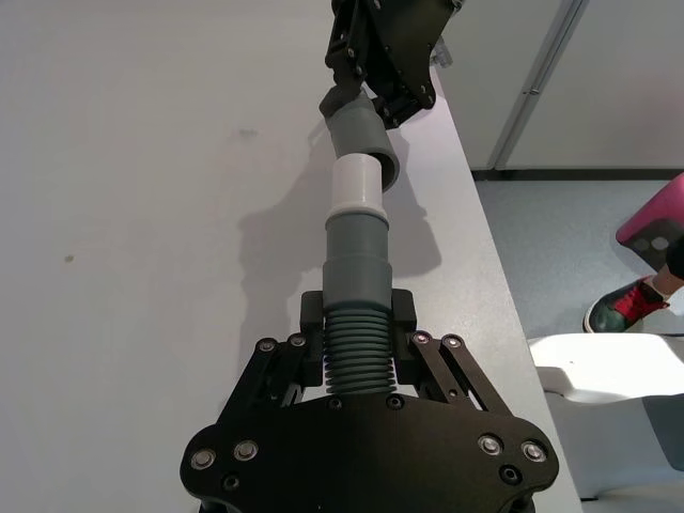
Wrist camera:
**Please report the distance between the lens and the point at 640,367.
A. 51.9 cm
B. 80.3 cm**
B. 80.3 cm

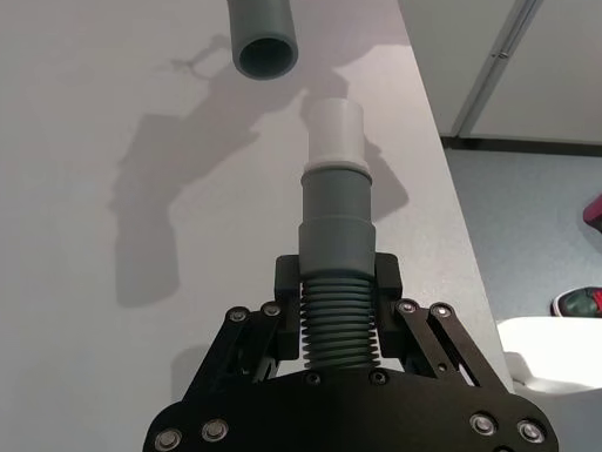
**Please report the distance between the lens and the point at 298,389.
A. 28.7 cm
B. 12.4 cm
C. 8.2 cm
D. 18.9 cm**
B. 12.4 cm

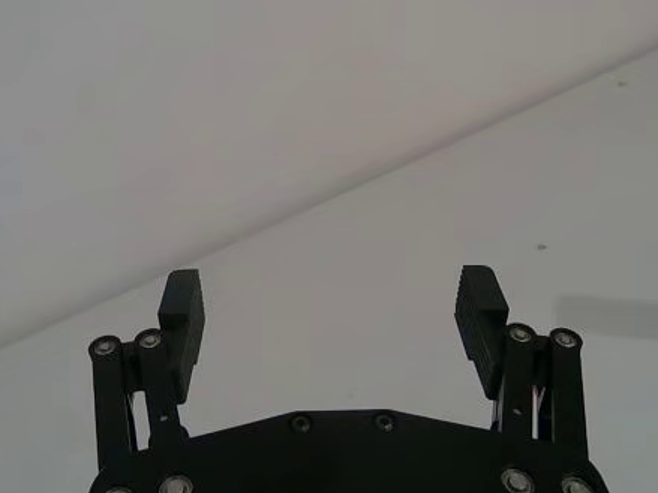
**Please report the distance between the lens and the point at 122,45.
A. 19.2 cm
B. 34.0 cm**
B. 34.0 cm

